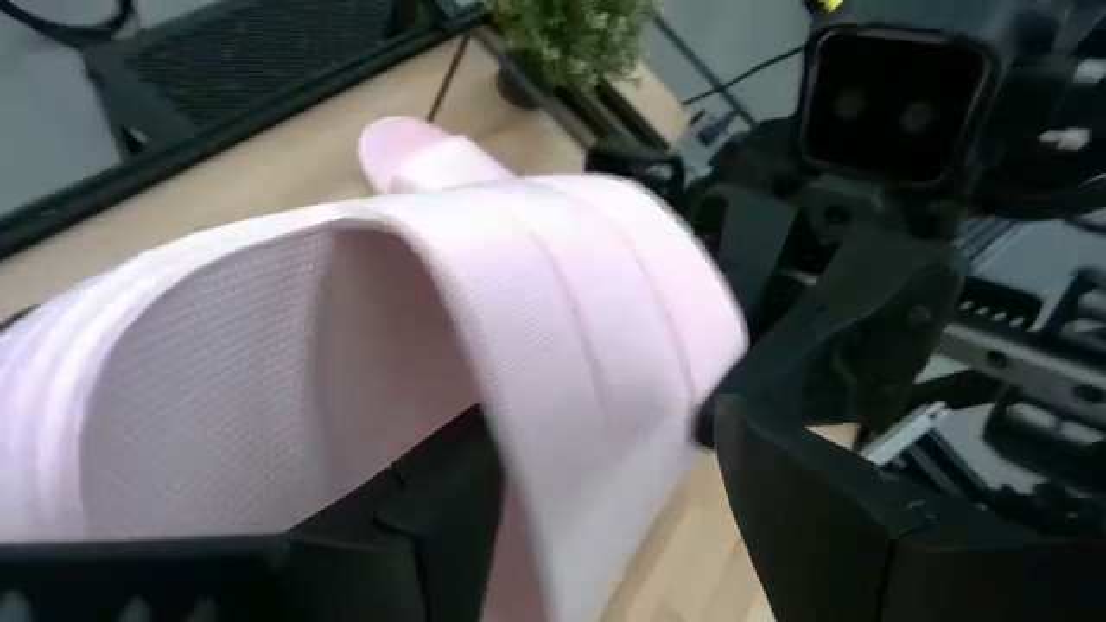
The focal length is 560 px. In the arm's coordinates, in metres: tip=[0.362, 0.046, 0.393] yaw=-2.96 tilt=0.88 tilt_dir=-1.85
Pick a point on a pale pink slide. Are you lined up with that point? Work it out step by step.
Pale pink slide: pixel (235, 372)
Where the gripper would land if it went straight down: (609, 414)
Gap right in the picture ≈ -0.066 m
Gap up in the picture ≈ 0.006 m
Picture right, in the arm's axes = (cos(yaw), sin(yaw)) = (cos(-2.96), sin(-2.96)) = (-0.984, -0.181)
Picture up, in the arm's axes = (-sin(yaw), cos(yaw)) = (0.181, -0.984)
Move = gap right × picture right + gap up × picture up = -0.066 × (-0.984, -0.181) + 0.006 × (0.181, -0.984) = (0.066, 0.006) m
New position = tip + move = (0.362, 0.046) + (0.066, 0.006) = (0.428, 0.052) m
Distance to move = √(0.066² + 0.006²) = 0.066 m
Lined up (within 0.02 m)? 0.066 ≥ 0.02, so no
